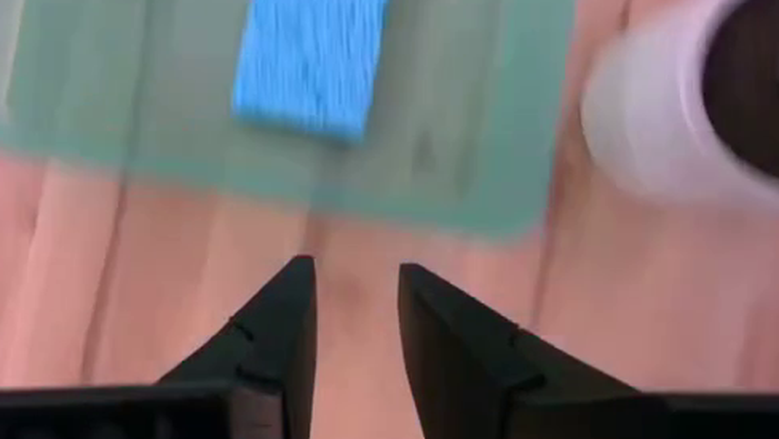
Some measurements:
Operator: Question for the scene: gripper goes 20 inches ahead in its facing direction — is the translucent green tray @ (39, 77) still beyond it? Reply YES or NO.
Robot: NO
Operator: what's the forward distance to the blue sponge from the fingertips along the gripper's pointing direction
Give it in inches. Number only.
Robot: 5.8
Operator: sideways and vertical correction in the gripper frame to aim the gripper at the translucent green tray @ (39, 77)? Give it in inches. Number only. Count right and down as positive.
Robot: (-5.6, -0.9)
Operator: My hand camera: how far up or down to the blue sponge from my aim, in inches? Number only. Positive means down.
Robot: -2.0
